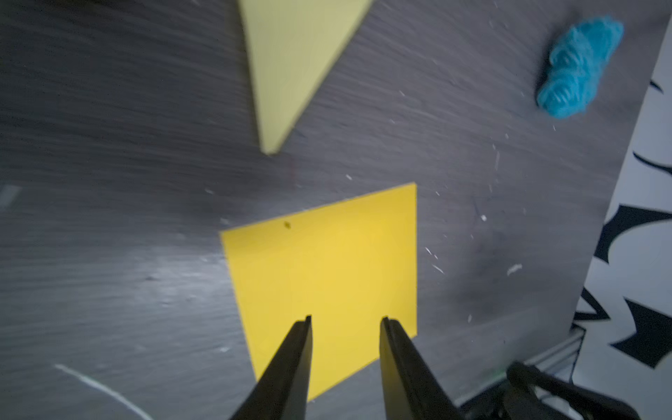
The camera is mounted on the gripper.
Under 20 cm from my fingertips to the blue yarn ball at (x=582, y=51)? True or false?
false
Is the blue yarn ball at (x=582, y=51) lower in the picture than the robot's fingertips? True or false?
false
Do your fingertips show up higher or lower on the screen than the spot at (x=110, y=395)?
higher
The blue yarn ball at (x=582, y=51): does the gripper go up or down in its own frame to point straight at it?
up
